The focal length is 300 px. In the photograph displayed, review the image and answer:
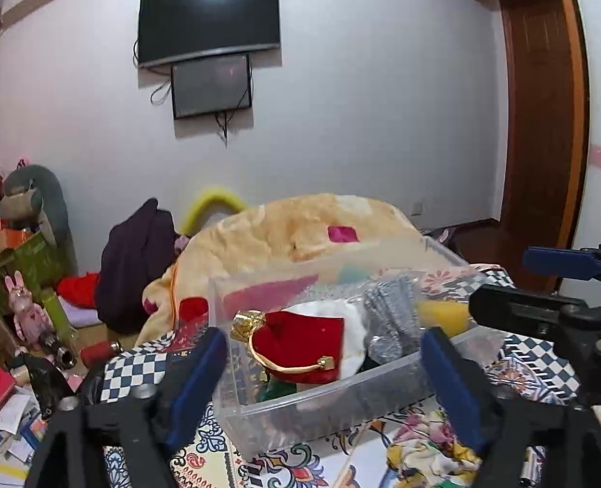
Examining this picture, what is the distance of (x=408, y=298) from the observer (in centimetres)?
22.9

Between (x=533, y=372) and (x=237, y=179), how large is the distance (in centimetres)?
152.8

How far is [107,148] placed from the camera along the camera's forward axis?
1.274m

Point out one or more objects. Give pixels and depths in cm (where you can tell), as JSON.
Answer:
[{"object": "clear plastic bin", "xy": [325, 399]}, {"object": "crumpled floral cloth", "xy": [430, 461], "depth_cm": 14.8}, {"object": "door", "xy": [541, 134], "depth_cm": 147.1}, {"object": "clear bag", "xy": [392, 322]}, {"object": "yellow sponge", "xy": [443, 313], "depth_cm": 22.6}]

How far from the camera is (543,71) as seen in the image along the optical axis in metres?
1.254

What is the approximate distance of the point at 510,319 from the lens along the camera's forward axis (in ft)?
0.298

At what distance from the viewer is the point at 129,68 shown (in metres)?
1.150

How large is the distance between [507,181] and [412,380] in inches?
95.58

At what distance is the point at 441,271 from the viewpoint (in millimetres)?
310

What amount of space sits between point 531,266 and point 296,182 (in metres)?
1.534

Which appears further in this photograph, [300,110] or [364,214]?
[300,110]

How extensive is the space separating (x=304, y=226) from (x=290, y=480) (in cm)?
70.2

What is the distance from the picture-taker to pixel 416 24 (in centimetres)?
140.0

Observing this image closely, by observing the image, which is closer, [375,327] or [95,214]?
[375,327]

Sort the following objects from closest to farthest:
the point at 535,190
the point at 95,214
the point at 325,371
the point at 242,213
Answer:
the point at 325,371, the point at 242,213, the point at 95,214, the point at 535,190

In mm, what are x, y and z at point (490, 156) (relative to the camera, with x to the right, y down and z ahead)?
(1489, -719, 1923)

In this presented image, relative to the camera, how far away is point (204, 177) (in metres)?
1.490

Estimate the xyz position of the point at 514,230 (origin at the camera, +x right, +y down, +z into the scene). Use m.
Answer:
(1.715, -0.128, 1.930)
